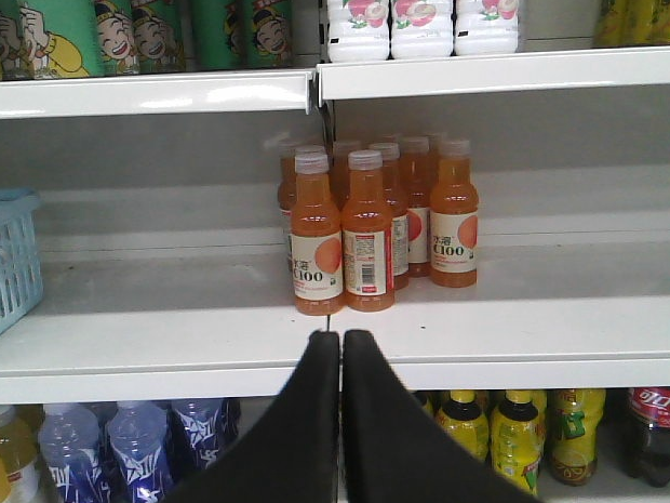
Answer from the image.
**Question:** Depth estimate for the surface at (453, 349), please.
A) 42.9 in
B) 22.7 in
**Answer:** B

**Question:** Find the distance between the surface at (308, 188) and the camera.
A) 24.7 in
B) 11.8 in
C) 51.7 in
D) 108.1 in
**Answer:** A

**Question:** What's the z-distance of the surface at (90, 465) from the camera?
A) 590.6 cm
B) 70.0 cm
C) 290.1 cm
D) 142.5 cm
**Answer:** B

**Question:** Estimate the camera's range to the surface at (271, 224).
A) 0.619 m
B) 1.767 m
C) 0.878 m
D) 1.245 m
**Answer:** C

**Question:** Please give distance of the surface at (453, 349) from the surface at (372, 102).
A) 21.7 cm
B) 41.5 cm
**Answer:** B

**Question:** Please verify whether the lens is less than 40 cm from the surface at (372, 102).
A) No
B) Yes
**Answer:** A

